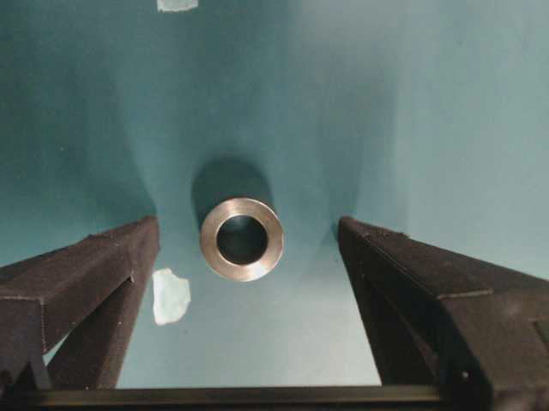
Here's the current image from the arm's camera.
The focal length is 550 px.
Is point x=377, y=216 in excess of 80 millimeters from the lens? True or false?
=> true
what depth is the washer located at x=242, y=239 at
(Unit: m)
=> I'd say 0.160 meters.
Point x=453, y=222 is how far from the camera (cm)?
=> Around 16.2 centimeters.
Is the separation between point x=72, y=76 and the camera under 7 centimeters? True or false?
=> false
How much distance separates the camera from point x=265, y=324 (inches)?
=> I'd say 6.4 inches.
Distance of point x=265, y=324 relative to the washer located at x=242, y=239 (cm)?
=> They're about 2.7 centimeters apart.
